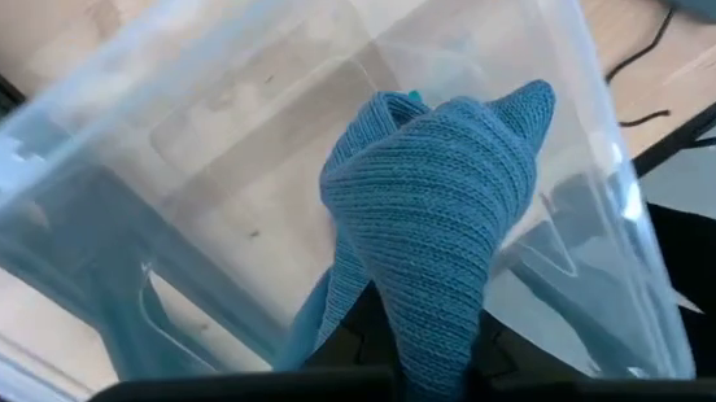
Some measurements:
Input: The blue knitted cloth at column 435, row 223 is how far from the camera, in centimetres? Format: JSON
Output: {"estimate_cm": 8}
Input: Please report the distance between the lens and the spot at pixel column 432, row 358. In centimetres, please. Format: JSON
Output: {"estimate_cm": 7}
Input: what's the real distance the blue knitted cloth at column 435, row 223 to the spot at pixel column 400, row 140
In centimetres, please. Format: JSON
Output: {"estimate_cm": 2}
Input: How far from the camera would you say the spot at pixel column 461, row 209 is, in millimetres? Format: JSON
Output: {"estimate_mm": 76}
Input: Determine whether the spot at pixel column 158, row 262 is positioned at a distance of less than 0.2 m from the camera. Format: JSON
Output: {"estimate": false}
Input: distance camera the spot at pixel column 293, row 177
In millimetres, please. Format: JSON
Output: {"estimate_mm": 272}
